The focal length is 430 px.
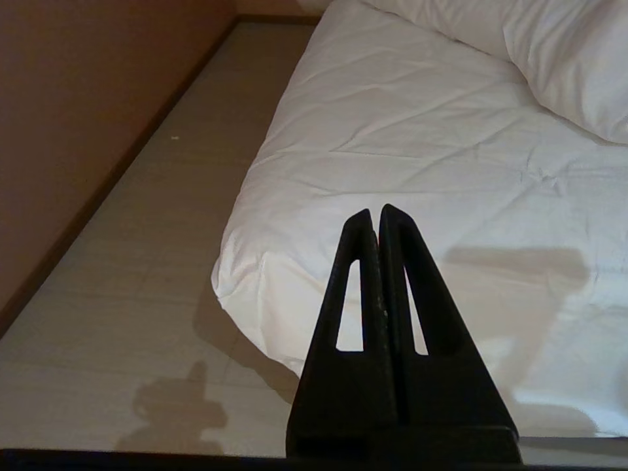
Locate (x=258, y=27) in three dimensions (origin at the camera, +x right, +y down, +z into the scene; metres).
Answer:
(-0.258, -0.987, 2.027)

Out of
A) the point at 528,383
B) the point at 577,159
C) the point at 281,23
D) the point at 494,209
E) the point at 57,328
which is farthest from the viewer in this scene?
the point at 281,23

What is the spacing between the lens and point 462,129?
1.831 ft

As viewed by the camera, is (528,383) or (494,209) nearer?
(528,383)

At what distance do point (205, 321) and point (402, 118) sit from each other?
0.673 m

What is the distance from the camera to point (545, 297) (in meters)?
0.412

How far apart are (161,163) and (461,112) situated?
42.08 inches

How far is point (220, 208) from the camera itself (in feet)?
4.095

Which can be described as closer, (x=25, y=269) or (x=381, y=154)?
(x=381, y=154)

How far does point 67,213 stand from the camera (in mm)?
1210

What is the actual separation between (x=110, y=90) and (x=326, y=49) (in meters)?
0.867

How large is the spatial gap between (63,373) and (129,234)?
1.308 ft

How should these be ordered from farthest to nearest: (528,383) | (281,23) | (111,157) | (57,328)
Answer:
(281,23), (111,157), (57,328), (528,383)

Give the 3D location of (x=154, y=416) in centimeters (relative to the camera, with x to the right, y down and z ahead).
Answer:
(-32.3, 36.8, 87.5)

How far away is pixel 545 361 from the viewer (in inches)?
15.98

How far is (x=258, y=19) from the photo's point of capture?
2.145 meters

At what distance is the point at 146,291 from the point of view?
1079 mm

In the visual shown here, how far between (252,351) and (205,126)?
35.01 inches

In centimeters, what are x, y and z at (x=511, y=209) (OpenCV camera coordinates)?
(21.7, -2.9, 45.1)

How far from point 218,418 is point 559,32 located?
897mm

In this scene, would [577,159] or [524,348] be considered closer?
[524,348]

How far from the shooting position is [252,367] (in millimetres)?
923

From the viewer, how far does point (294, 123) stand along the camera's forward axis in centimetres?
59.9
